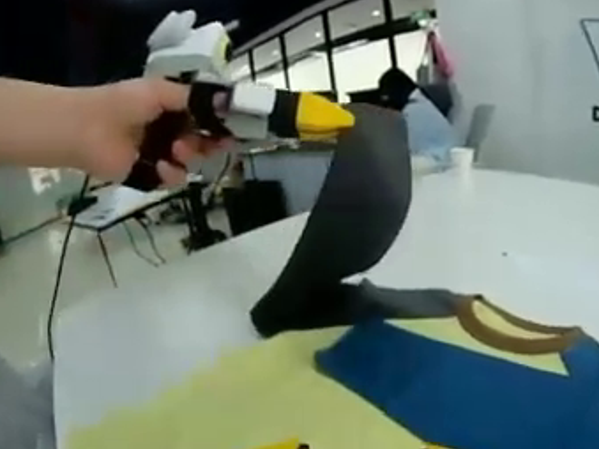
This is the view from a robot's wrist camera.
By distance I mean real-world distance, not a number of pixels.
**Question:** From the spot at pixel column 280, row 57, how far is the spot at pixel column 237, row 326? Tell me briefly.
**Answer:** About 221.1 inches.

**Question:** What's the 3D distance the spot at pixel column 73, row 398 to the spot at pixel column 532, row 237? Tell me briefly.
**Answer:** It comes to 26.6 inches.

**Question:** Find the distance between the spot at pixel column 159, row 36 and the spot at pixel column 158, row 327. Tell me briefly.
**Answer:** Around 13.7 inches.

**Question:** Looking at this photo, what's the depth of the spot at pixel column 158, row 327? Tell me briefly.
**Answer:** Depth: 17.9 inches.

